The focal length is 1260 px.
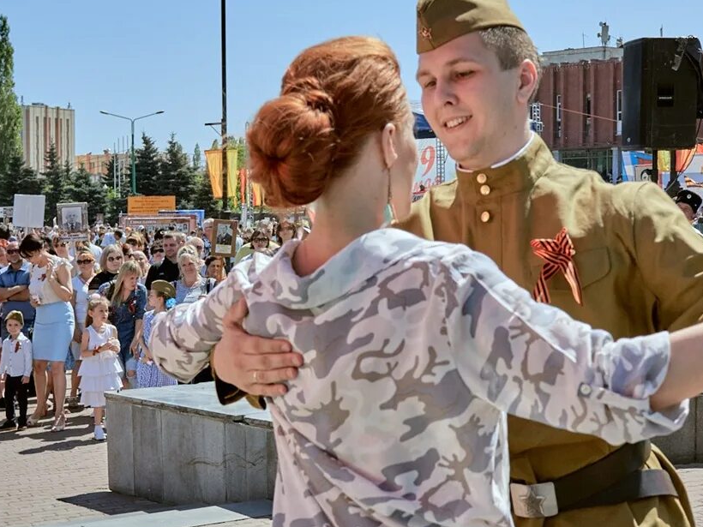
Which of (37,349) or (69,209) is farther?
(69,209)

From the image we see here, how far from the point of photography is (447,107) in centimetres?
279

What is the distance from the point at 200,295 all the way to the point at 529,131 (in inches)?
400

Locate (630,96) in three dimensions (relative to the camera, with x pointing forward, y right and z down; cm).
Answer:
(1001, 223, -134)

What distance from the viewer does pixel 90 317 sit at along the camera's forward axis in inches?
532

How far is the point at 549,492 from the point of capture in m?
2.60

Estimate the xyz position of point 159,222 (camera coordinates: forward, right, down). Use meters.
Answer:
(50.49, -7.60, -1.62)

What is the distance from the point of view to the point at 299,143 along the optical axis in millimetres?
1990

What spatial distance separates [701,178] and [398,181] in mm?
42402

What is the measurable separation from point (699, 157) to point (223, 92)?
21.7 meters

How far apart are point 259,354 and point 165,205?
2377 inches

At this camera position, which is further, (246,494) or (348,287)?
(246,494)

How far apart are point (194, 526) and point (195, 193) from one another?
6519 centimetres

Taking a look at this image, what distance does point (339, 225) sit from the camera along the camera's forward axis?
206cm

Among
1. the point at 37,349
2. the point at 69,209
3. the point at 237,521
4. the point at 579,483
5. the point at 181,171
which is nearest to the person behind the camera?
the point at 579,483

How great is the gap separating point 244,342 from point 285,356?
0.11 m

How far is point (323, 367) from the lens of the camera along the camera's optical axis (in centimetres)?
198

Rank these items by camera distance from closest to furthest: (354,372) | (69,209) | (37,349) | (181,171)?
(354,372), (37,349), (69,209), (181,171)

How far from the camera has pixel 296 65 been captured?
212cm

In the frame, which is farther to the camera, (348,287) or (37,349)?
(37,349)

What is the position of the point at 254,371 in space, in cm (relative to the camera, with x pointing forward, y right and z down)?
(207, -16, 18)

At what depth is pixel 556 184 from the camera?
281 centimetres

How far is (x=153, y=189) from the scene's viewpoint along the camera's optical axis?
238ft
